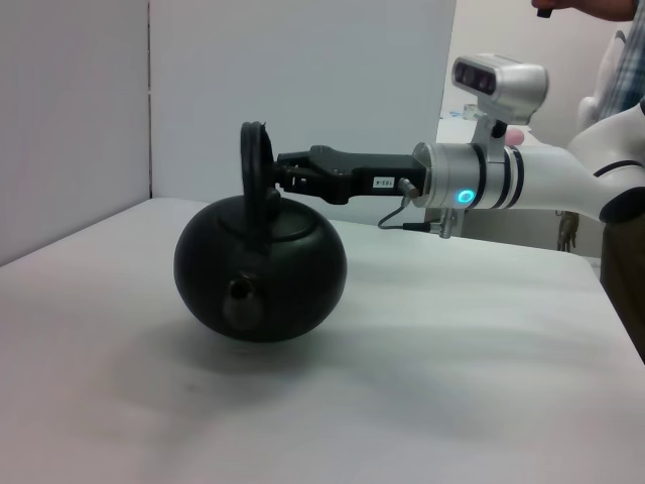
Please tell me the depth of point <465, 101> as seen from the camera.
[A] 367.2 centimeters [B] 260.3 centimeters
[B]
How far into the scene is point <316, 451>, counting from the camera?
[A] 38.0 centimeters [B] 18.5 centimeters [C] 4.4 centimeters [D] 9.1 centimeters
[A]
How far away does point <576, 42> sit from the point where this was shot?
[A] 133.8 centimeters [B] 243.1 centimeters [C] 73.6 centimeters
[B]
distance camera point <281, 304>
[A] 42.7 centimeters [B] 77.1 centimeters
[A]
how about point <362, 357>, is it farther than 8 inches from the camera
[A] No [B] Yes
[B]
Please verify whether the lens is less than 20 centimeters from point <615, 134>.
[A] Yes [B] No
[B]
